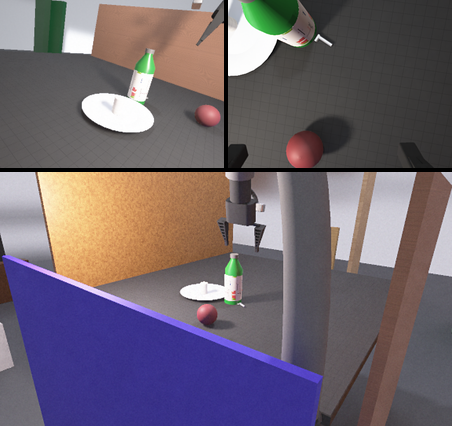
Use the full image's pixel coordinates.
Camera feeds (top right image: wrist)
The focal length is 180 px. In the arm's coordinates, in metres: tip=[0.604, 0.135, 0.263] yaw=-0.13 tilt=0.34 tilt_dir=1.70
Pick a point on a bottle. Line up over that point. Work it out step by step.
Bottle: pixel (281, 20)
Where the gripper would land: (344, 97)
Gap right in the picture ≈ -0.066 m
Gap up in the picture ≈ 0.111 m
Picture right, in the arm's axes = (cos(yaw), sin(yaw)) = (cos(-0.13), sin(-0.13)) = (0.992, -0.130)
Picture up, in the arm's axes = (-sin(yaw), cos(yaw)) = (0.130, 0.992)
Move = gap right × picture right + gap up × picture up = -0.066 × (0.992, -0.130) + 0.111 × (0.130, 0.992) = (-0.051, 0.119) m
Goal = tip + move = (0.604, 0.135) + (-0.051, 0.119) = (0.553, 0.254) m
Distance to move = √((-0.051)² + 0.119²) = 0.129 m
Lined up before the move (within 0.02 m)? 0.129 ≥ 0.02, so no
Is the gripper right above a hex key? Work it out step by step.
Hex key: pixel (323, 39)
Where the gripper would land: (344, 97)
Gap right in the picture ≈ -0.038 m
Gap up in the picture ≈ 0.112 m
Picture right, in the arm's axes = (cos(yaw), sin(yaw)) = (cos(-0.13), sin(-0.13)) = (0.992, -0.130)
Picture up, in the arm's axes = (-sin(yaw), cos(yaw)) = (0.130, 0.992)
Move = gap right × picture right + gap up × picture up = -0.038 × (0.992, -0.130) + 0.112 × (0.130, 0.992) = (-0.023, 0.116) m
Goal = tip + move = (0.604, 0.135) + (-0.023, 0.116) = (0.581, 0.251) m
Distance to move = √((-0.023)² + 0.116²) = 0.118 m
Lined up (within 0.02 m)? 0.118 ≥ 0.02, so no
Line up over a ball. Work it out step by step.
Ball: pixel (304, 149)
Where the gripper would land: (344, 97)
Gap right in the picture ≈ -0.062 m
Gap up in the picture ≈ -0.079 m
Picture right, in the arm's axes = (cos(yaw), sin(yaw)) = (cos(-0.13), sin(-0.13)) = (0.992, -0.130)
Picture up, in the arm's axes = (-sin(yaw), cos(yaw)) = (0.130, 0.992)
Move = gap right × picture right + gap up × picture up = -0.062 × (0.992, -0.130) + (-0.079) × (0.130, 0.992) = (-0.072, -0.070) m
Goal = tip + move = (0.604, 0.135) + (-0.072, -0.070) = (0.532, 0.065) m
Distance to move = √((-0.072)² + (-0.070)²) = 0.100 m
Lined up before the move (within 0.02 m)? 0.100 ≥ 0.02, so no
